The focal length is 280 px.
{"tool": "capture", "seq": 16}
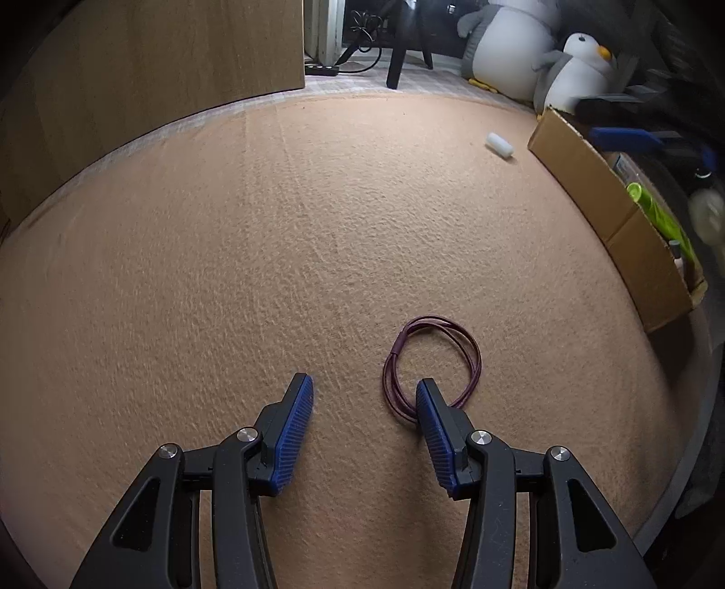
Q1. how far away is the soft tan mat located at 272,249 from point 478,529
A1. 16 centimetres.

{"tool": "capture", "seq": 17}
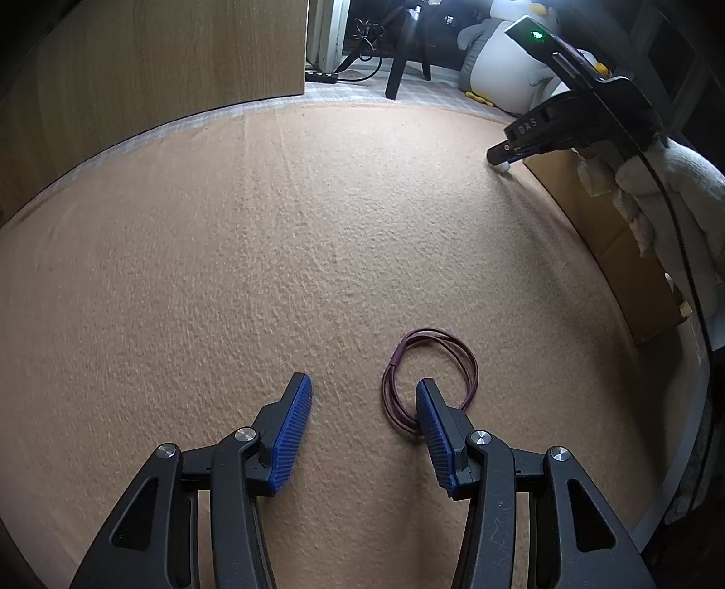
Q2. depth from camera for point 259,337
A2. 13 centimetres.

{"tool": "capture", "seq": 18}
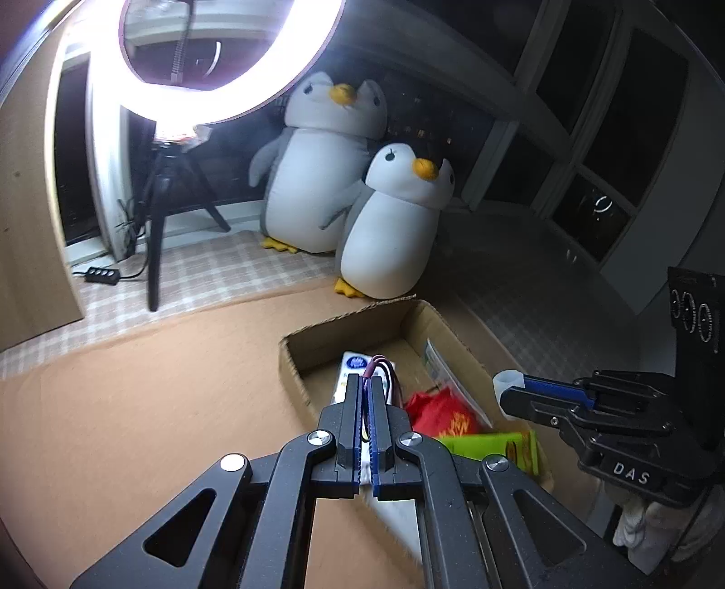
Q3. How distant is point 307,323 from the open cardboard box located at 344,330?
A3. 7 centimetres.

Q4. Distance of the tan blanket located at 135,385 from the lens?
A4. 20 centimetres.

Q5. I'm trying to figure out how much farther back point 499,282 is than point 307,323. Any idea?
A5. 21 centimetres.

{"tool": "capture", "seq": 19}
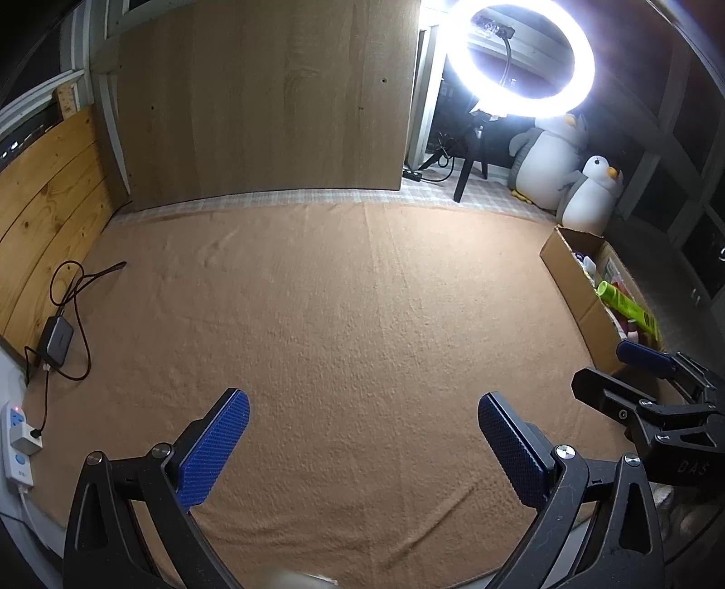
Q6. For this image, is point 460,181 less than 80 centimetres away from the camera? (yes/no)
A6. Yes.

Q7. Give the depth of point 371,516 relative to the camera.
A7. 19 centimetres.

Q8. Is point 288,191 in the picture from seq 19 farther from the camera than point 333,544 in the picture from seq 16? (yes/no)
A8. Yes.

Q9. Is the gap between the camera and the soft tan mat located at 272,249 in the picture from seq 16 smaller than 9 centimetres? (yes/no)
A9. No.

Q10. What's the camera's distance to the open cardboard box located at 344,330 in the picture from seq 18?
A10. 27 centimetres.

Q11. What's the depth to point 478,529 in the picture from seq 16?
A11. 4 centimetres.

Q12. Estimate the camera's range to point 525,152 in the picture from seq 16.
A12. 24 centimetres.

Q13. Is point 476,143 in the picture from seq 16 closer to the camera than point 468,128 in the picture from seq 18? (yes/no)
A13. Yes.

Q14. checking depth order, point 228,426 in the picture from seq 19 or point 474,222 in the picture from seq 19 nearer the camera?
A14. Point 228,426 in the picture from seq 19.

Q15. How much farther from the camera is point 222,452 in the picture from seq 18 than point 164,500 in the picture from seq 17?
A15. 15 centimetres.

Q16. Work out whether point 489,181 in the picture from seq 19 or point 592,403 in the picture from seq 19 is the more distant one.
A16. Point 489,181 in the picture from seq 19.

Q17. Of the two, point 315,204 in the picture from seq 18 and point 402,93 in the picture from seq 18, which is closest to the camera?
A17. Point 315,204 in the picture from seq 18.

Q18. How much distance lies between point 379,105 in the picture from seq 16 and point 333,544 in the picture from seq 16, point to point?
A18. 36 centimetres.

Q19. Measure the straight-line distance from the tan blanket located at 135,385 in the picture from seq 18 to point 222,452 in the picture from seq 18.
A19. 12 centimetres.

